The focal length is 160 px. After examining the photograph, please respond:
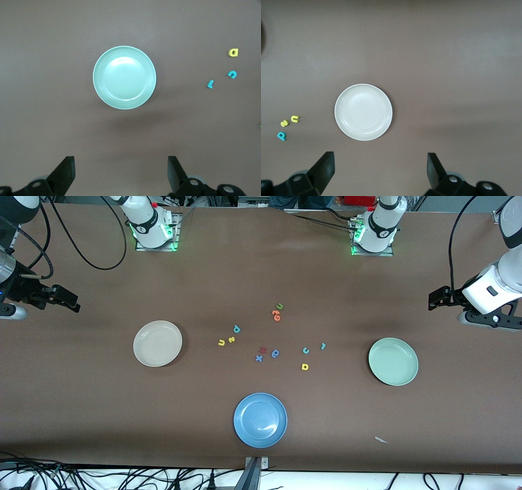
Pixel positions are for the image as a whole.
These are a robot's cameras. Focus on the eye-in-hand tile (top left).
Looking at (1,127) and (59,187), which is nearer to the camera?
(59,187)

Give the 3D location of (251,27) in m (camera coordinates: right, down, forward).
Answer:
(0.363, -0.220, 0.476)

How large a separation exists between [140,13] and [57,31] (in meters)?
0.26

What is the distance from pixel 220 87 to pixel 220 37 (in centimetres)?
15.6

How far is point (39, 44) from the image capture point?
0.49 meters

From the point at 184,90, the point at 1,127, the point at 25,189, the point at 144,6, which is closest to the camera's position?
the point at 25,189

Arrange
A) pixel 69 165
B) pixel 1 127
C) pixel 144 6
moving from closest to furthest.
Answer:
pixel 69 165 < pixel 144 6 < pixel 1 127

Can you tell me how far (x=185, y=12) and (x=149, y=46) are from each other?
0.477 ft

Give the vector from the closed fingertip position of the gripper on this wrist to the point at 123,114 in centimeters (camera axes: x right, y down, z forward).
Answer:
(-1.8, -1.3, 37.7)

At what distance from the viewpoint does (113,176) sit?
1.950 feet

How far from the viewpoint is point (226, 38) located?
19.07 inches

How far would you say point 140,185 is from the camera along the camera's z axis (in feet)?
1.98

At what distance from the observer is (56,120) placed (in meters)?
0.55

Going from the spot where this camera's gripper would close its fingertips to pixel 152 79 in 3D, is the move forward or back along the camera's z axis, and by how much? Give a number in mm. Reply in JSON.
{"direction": "forward", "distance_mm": 333}

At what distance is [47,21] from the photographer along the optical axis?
480 millimetres

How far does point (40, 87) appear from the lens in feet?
1.72

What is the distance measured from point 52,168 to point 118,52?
0.49 m

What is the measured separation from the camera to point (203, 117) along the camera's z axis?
540mm

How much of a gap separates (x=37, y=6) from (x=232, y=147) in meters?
0.79

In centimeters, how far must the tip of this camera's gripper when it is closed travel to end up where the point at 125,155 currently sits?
43.3

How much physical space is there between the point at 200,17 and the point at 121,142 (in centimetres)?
47.8

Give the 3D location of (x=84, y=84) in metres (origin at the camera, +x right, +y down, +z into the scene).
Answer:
(-0.157, -0.050, 0.522)

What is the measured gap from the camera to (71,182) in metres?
0.14

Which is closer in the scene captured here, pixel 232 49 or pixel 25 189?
pixel 25 189

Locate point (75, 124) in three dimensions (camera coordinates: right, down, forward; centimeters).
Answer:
(-19.6, 8.6, 55.1)

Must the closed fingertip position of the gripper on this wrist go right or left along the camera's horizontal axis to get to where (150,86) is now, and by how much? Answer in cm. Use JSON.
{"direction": "right", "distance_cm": 7.0}

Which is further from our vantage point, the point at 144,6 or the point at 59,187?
the point at 144,6
